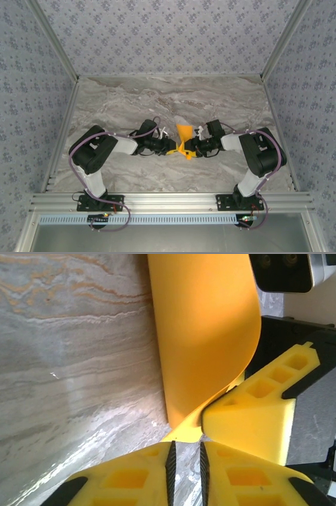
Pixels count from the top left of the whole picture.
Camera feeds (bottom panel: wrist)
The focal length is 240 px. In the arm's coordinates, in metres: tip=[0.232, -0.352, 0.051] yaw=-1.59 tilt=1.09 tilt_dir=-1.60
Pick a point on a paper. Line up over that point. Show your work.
Paper: pixel (200, 312)
Going straight down, the gripper lands at: (114, 424)
Gap right in the image ≈ 0.023 m
Gap up in the image ≈ 0.050 m
Image right, in the arm's axes = (cos(yaw), sin(yaw)) = (cos(-1.59), sin(-1.59)) = (-0.019, -1.000)
Image up, in the arm's axes = (-sin(yaw), cos(yaw)) = (1.000, -0.019)
Move = gap right × image right + gap up × image up = 0.023 × (-0.019, -1.000) + 0.050 × (1.000, -0.019) = (0.050, -0.024) m
Goal = tip + move = (0.232, -0.352) + (0.050, -0.024) = (0.282, -0.376) m
Length of the move = √(0.050² + (-0.024)²) = 0.055 m
Lined up already (within 0.02 m)? 0.055 ≥ 0.02, so no
